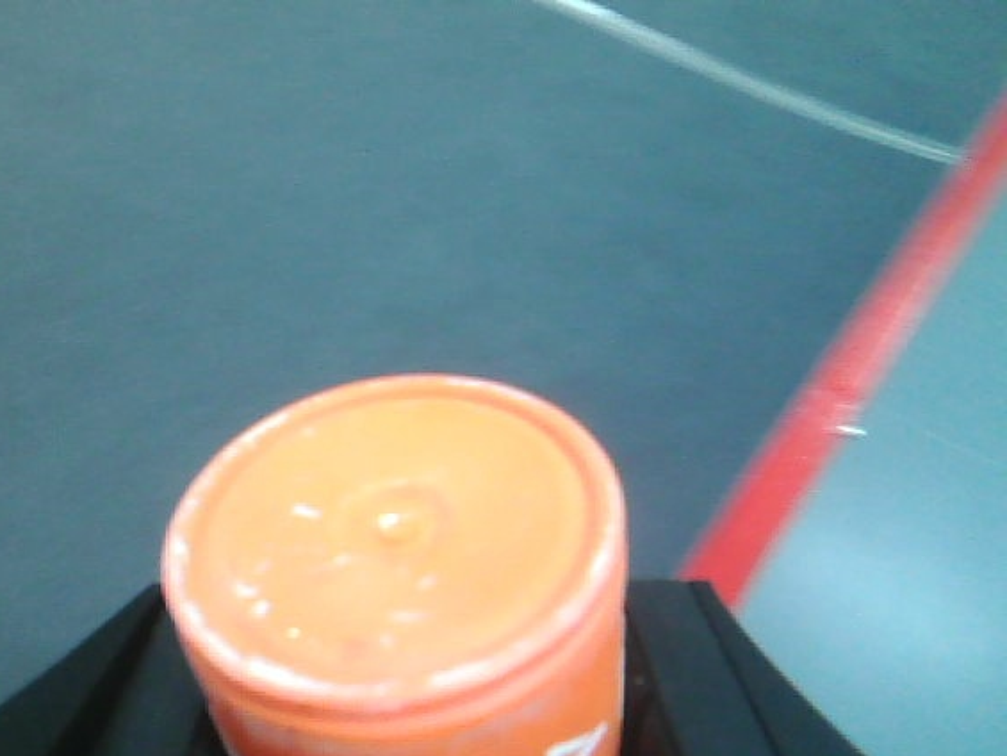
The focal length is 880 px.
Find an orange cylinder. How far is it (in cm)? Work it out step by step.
Pixel: (394, 562)
Edge pixels: (171, 615), (621, 615)
Span in the image = 621 - 171 = 450 px
Actual span ~ 4.3 cm
Depth = focal length * actual span / span in the image = 880 * 4.3 / 450 = 8.4 cm
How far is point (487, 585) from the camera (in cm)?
8.4
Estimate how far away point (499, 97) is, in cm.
72.5
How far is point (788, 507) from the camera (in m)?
0.474
